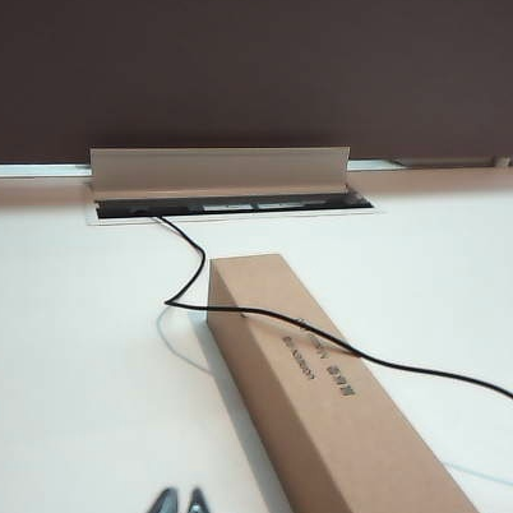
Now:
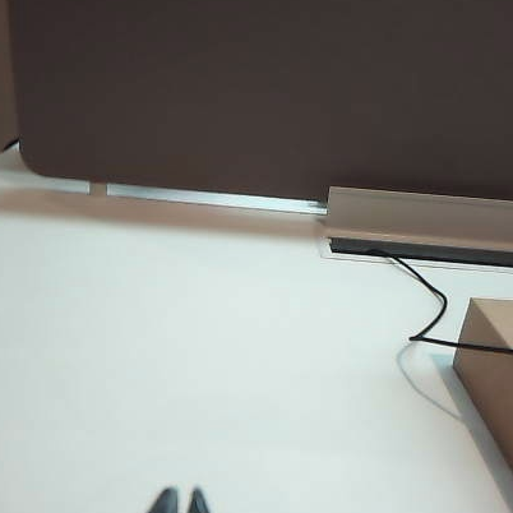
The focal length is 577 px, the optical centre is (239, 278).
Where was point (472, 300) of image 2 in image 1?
[212, 262]
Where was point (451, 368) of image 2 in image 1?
[204, 323]
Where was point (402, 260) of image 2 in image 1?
[166, 219]
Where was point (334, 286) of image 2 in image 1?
[100, 256]
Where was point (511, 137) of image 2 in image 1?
[253, 88]
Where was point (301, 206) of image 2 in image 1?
[67, 169]
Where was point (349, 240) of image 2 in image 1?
[115, 202]
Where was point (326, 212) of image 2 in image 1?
[91, 174]
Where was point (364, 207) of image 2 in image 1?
[128, 167]
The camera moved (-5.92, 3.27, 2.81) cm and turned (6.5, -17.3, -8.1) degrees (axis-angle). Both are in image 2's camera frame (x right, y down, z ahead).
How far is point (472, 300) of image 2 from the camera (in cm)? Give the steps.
Match in image 1: (212, 262)
Lens distortion: small
Without the rotation = (212, 262) rotated by (-6.5, 17.3, 8.1) degrees = (387, 337)
Disparity in x = 387 - 472 = -85 px
Pixels from centre = 387 - 239 = 148 px
Depth = (focal length * move right - pixels from centre * move ahead) / disparity = (577 * (-5.92) - 148 * 2.81) / (-85) = (-3415.84 - 415.88) / (-85) = -3831.72 / (-85) = 45.1 cm
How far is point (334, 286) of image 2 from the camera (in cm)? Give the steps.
Match in image 1: (100, 256)
Lens distortion: small
Without the rotation = (100, 256) rotated by (-6.5, 17.3, 8.1) degrees = (276, 315)
Disparity in x = 276 - 334 = -58 px
Pixels from centre = 276 - 239 = 37 px
Depth = (focal length * move right - pixels from centre * move ahead) / disparity = (577 * (-5.92) - 37 * 2.81) / (-58) = (-3415.84 - 103.97) / (-58) = -3519.81 / (-58) = 60.7 cm
